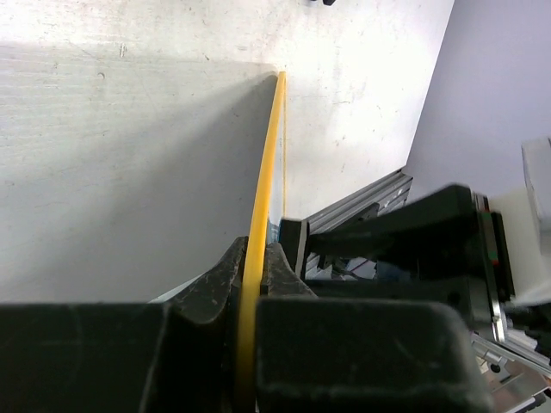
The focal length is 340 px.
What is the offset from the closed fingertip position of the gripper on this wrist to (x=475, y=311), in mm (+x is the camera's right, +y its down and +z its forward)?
(102, 31, 8)

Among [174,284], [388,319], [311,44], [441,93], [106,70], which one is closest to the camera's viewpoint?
[388,319]

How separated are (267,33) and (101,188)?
18.7cm

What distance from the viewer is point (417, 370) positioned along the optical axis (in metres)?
0.031

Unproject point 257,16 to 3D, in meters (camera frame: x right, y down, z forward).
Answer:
(-0.009, -0.157, 0.272)

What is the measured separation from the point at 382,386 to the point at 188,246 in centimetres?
29.5

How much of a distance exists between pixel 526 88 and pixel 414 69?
235 millimetres

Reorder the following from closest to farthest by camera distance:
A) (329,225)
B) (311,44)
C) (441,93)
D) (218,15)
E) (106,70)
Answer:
(106,70)
(218,15)
(311,44)
(329,225)
(441,93)

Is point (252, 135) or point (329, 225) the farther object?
point (329, 225)

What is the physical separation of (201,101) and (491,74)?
2.118 feet

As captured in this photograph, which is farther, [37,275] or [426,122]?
[426,122]

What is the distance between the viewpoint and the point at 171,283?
1.027 feet

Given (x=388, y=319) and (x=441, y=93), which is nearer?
(x=388, y=319)

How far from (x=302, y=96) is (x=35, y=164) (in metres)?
0.259

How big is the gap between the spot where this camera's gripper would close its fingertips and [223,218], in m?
0.190

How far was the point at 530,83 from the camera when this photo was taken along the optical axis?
24.35 inches

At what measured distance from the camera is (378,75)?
481mm

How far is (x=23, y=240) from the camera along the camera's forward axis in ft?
0.655

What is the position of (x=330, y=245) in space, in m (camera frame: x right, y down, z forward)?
(0.041, 0.024, 0.229)

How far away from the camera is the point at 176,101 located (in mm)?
244

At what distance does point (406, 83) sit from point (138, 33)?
49.9cm

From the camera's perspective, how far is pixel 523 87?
626mm

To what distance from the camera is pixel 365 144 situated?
53.6 cm

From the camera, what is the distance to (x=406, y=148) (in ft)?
2.341

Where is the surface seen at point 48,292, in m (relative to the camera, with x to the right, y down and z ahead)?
(-0.147, 0.056, 0.224)

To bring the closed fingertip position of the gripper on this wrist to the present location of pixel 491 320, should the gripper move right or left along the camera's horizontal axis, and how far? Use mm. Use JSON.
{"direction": "right", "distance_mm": 110}

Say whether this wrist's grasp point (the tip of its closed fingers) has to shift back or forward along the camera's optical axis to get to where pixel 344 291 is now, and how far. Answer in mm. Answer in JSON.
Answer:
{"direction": "forward", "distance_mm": 58}
